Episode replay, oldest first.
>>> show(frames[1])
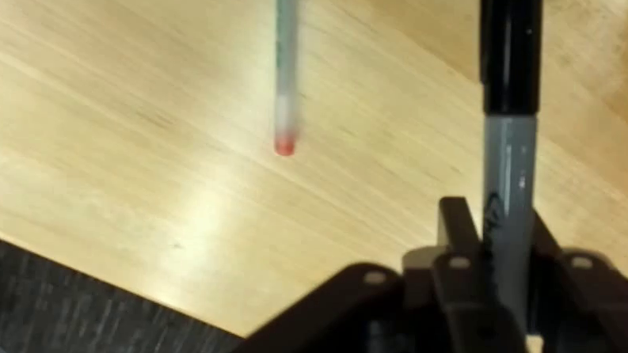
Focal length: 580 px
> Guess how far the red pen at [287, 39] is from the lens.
Approx. 22.3cm
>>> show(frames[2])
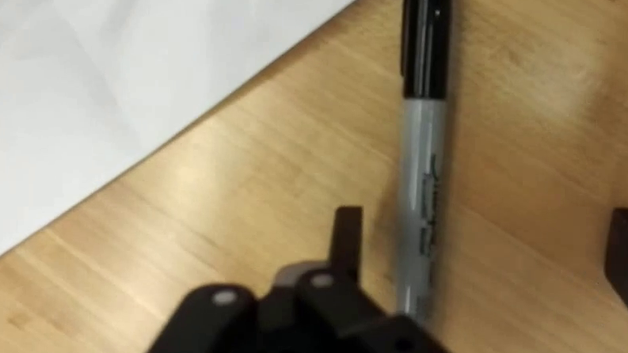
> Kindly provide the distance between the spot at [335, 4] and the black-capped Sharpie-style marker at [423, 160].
Approx. 5.5cm
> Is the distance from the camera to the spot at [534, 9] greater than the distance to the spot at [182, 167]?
No
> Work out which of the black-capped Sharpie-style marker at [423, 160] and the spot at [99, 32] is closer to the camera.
The black-capped Sharpie-style marker at [423, 160]
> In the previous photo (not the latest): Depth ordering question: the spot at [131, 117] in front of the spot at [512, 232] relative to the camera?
No
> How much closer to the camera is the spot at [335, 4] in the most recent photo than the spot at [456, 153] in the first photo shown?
7.7cm
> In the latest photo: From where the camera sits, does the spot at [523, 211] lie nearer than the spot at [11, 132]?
Yes
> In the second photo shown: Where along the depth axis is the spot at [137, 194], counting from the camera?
Approx. 20.0cm
